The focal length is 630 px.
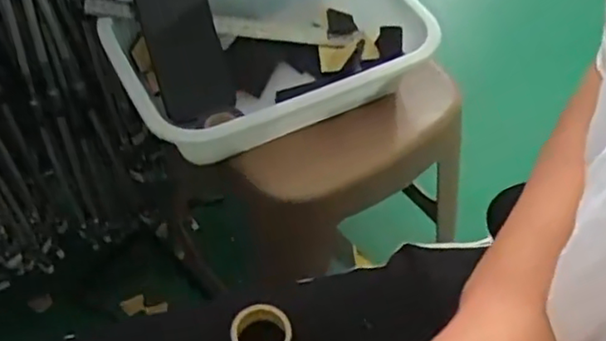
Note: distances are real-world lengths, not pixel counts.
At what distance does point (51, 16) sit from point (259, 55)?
24.6 centimetres

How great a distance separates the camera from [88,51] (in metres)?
0.776

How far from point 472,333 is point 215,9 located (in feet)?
1.854

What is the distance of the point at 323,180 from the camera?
653 mm

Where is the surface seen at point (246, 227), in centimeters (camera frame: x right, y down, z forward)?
(-10.5, 10.5, 114.2)

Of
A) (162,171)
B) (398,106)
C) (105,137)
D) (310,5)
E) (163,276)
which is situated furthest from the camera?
(163,276)

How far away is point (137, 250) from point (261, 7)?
0.502 m

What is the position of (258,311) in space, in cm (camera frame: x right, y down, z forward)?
(-2.9, 9.1, 39.9)

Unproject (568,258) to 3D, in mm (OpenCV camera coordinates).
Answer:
(112, 38, 276)

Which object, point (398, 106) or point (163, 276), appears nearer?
point (398, 106)

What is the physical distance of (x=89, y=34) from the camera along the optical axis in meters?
0.758

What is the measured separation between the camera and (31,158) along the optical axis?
0.873 meters

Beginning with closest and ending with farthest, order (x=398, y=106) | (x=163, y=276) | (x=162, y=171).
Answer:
(x=398, y=106) → (x=162, y=171) → (x=163, y=276)

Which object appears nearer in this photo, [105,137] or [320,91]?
[320,91]

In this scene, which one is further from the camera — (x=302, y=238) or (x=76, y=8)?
(x=302, y=238)

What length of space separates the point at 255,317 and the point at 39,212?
634 millimetres

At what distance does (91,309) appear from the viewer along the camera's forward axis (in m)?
1.067

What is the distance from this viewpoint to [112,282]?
1069 millimetres

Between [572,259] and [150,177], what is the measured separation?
0.798 metres

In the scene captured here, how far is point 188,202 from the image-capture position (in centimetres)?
106.0

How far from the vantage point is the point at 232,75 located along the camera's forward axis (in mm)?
784

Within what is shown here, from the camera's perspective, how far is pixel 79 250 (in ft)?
3.305

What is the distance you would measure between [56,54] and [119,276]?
45.3cm
